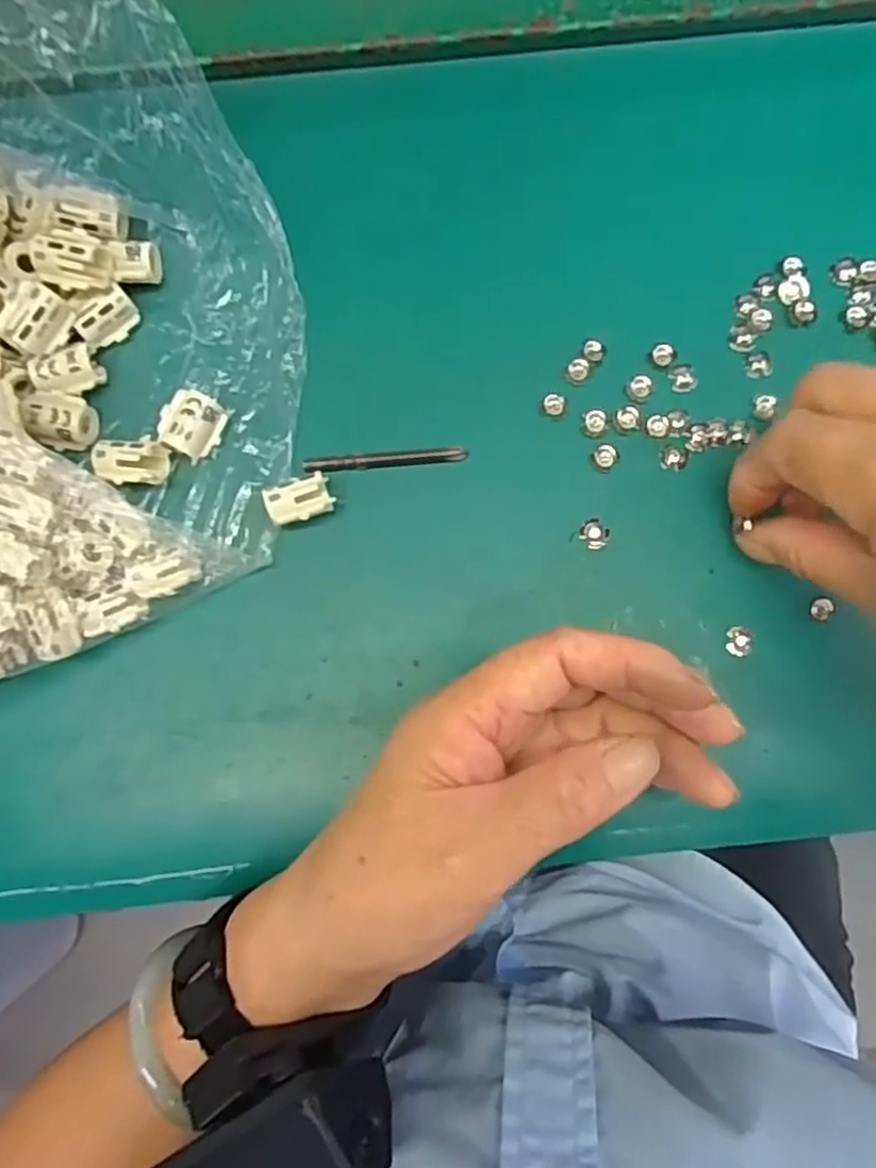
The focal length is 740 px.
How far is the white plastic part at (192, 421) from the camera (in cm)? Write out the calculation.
Edge pixels: (162, 407), (220, 441)
Physical size ~ 2.4 cm
Apparent size = sqrt((220 - 162)**2 + (441 - 407)**2) = 67 px
Depth = focal length * physical size / apparent size = 740 * 2.4 / 67 = 26.5 cm
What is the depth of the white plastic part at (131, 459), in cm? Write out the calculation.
Edge pixels: (90, 464), (173, 464)
Physical size ~ 2.9 cm
Apparent size = 173 - 90 = 83 px
Depth = focal length * physical size / apparent size = 740 * 2.9 / 83 = 25.9 cm
